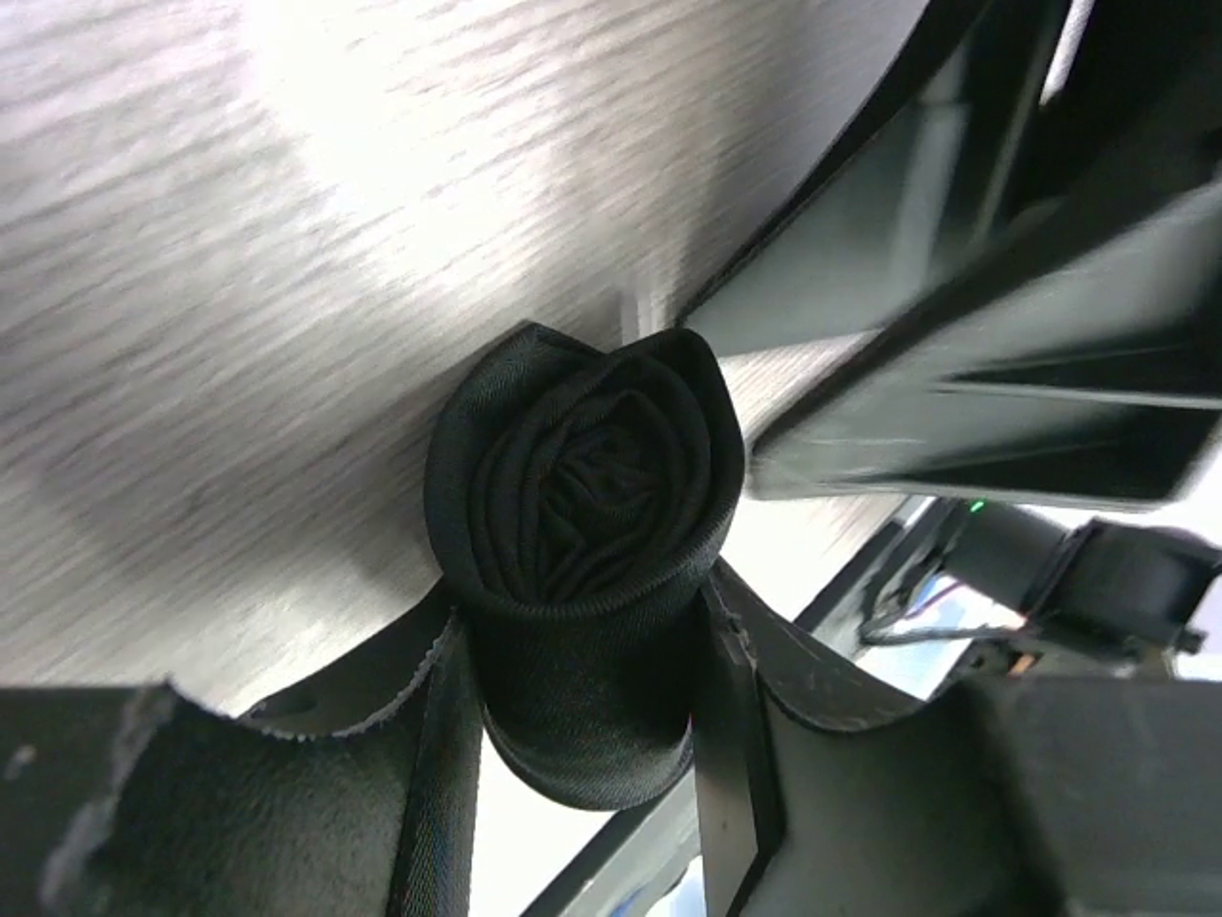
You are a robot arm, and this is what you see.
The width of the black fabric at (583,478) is 1.6 in.
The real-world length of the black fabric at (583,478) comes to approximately 3.3 in.
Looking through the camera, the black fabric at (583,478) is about 4.9 in away.
